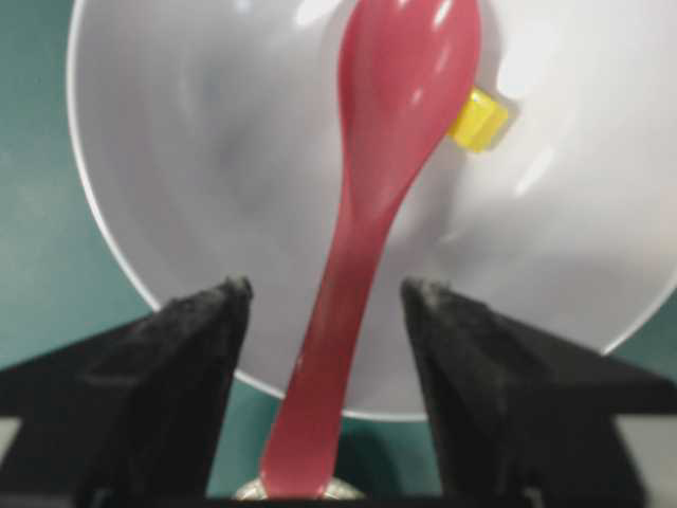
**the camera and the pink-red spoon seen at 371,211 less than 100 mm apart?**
no

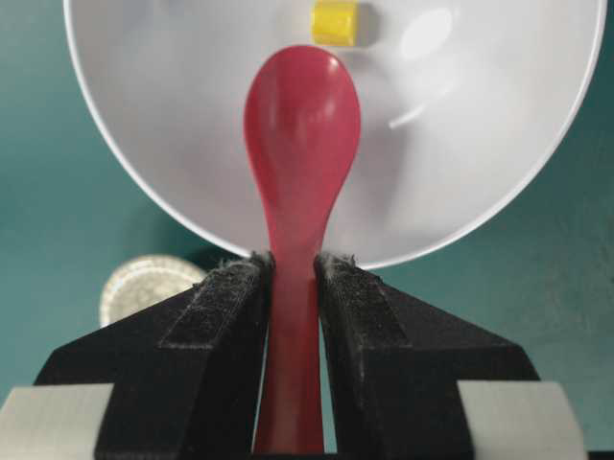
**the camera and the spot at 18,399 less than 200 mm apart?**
yes

